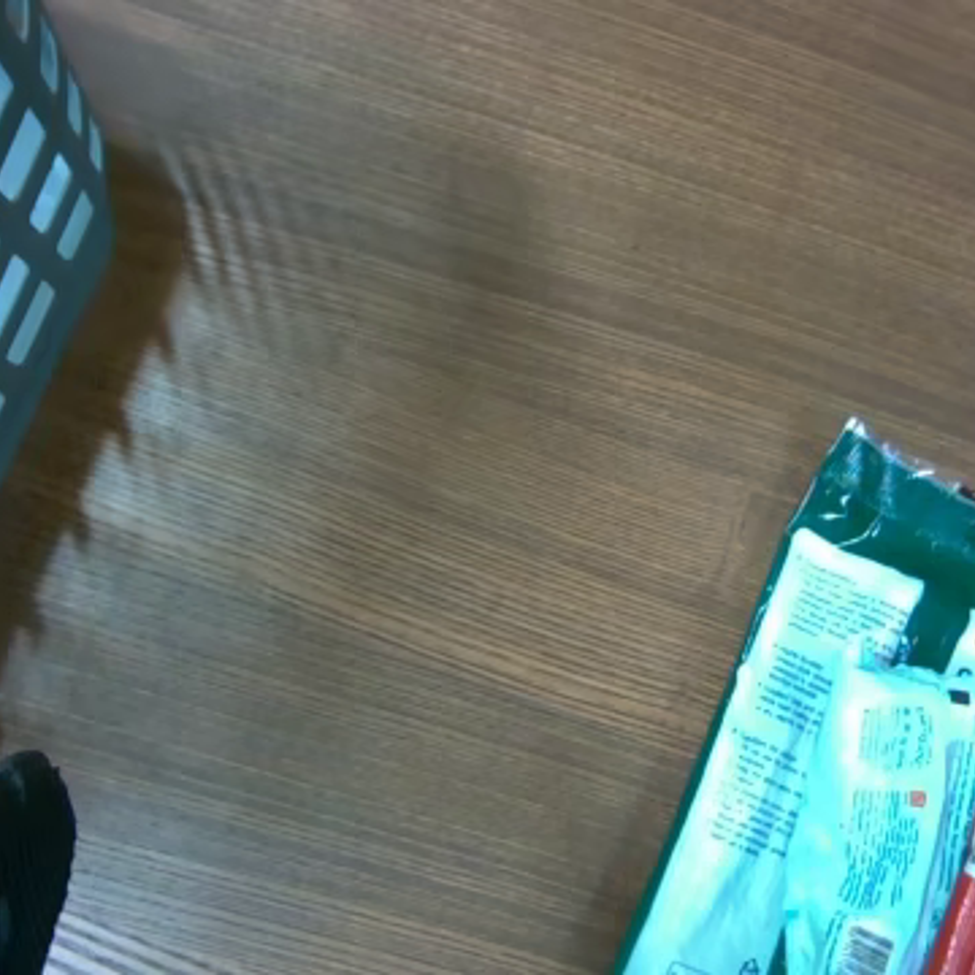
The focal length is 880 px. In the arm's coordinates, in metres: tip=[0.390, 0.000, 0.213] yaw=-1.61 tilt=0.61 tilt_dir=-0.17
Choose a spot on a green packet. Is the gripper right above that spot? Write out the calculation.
Green packet: pixel (911, 572)
Going straight down, the gripper lands at: (469, 673)
Gap right in the image ~ 0.162 m
Gap up in the image ~ 0.037 m
Image right, in the arm's axes = (cos(yaw), sin(yaw)) = (cos(-1.61), sin(-1.61)) = (-0.039, -0.999)
Image up, in the arm's axes = (-sin(yaw), cos(yaw)) = (0.999, -0.039)
Move = gap right * image right + gap up * image up = 0.162 * (-0.039, -0.999) + 0.037 * (0.999, -0.039) = (0.031, -0.163) m
New position = tip + move = (0.390, 0.000) + (0.031, -0.163) = (0.421, -0.163) m
Distance to move = sqrt(0.031**2 + (-0.163)**2) = 0.166 m
Lined up (within 0.02 m)? 0.166 >= 0.02, so no
